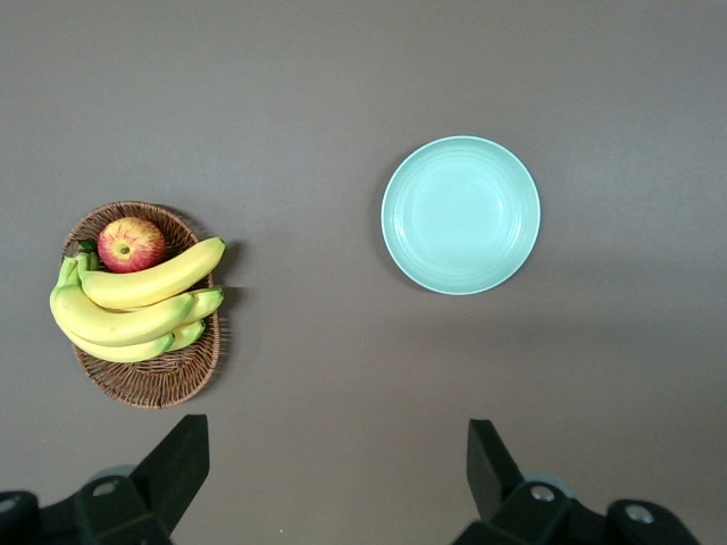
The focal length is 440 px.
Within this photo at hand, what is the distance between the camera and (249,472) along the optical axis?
63.7 cm

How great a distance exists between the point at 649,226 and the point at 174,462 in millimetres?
628

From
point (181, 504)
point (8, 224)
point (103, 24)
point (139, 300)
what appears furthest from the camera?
point (8, 224)

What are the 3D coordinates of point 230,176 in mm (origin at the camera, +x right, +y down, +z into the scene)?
(-181, -133, 580)

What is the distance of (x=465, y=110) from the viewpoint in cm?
55.9

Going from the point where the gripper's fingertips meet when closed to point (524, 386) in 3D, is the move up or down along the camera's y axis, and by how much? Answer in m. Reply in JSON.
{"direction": "down", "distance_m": 0.089}

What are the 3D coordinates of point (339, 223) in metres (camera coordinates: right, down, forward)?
(-0.037, -0.072, 0.584)

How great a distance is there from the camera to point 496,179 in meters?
0.563

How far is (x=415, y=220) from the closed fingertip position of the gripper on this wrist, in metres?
0.439

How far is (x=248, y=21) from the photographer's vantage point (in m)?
0.552

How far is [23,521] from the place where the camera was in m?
0.093

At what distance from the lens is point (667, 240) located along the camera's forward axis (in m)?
0.573

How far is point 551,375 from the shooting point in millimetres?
603

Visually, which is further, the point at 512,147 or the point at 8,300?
the point at 8,300

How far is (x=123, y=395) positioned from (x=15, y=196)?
0.307 metres

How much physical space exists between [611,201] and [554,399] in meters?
0.276

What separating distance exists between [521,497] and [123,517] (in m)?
0.088

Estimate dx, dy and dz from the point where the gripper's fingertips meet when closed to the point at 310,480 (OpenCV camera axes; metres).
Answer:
(-0.072, 0.233, 0.471)

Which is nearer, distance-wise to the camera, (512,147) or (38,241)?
(512,147)

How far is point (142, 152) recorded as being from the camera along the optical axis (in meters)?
0.578

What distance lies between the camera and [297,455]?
63.1 centimetres

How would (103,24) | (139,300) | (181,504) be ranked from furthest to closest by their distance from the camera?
(103,24) > (139,300) > (181,504)

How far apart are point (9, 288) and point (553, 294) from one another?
0.750m

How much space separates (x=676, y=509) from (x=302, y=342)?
1.914 ft

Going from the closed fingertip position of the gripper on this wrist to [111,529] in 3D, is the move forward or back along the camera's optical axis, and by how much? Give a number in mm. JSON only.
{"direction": "back", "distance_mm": 80}

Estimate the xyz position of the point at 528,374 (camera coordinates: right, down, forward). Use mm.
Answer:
(222, 133, 603)

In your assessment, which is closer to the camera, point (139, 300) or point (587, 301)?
point (139, 300)
